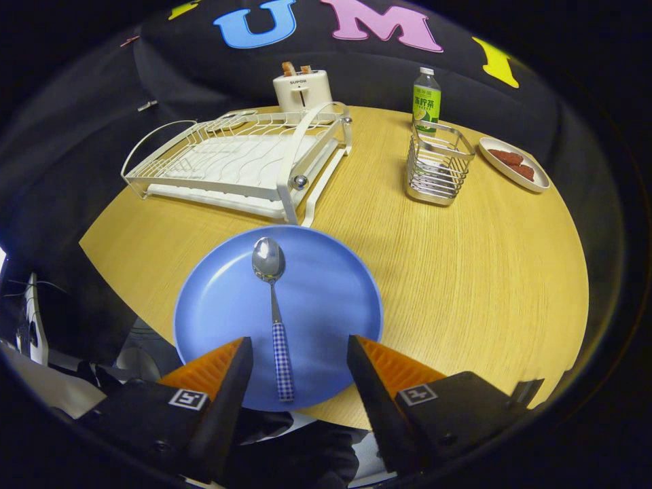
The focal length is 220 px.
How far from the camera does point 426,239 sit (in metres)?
0.235

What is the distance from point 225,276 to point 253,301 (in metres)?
0.048

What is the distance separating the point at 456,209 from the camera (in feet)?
0.853

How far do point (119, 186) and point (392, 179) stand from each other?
106.1 centimetres

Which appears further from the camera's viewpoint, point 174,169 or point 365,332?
point 174,169

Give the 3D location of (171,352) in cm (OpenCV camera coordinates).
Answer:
(-77.0, 63.3, 79.8)

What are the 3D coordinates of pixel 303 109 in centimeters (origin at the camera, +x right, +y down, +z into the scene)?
(-3.8, -34.7, 40.7)

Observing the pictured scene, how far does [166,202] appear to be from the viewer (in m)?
0.334

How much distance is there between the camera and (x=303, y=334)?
0.180 metres

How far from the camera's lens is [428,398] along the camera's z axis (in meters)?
0.057

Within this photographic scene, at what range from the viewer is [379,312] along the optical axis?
16.4 cm

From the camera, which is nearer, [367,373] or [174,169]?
[367,373]

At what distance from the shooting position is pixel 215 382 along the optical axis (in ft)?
0.244

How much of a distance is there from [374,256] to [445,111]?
71.2 cm

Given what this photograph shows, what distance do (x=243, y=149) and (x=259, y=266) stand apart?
33.1 centimetres

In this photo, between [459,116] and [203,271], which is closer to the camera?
[203,271]

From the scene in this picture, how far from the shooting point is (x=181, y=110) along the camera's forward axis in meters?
0.692
